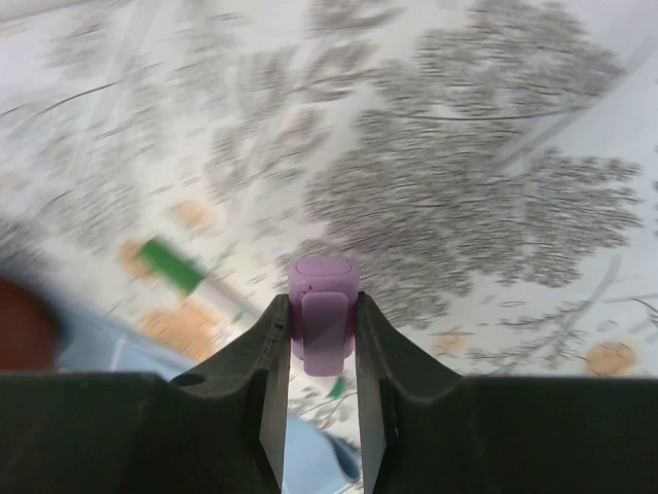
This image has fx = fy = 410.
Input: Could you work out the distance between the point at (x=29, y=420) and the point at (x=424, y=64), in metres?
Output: around 0.127 metres
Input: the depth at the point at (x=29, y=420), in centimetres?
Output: around 3.2 centimetres
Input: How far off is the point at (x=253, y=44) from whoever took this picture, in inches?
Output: around 5.1 inches
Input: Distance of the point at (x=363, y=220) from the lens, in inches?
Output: around 6.3 inches
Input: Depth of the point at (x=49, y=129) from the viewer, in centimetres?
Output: around 16.5 centimetres
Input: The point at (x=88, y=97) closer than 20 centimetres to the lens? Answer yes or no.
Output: yes
